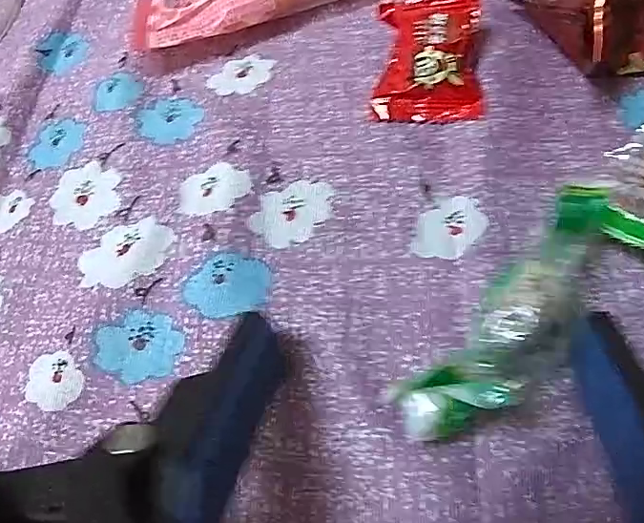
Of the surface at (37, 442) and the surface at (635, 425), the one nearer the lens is the surface at (635, 425).
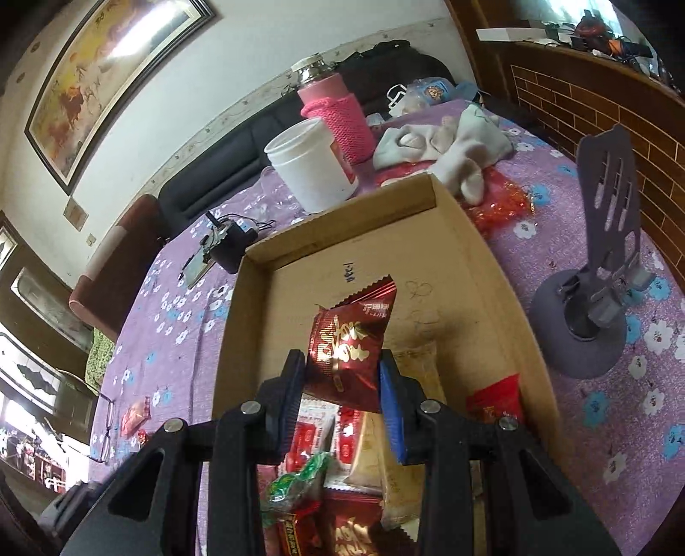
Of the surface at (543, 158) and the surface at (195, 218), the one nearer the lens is the surface at (543, 158).
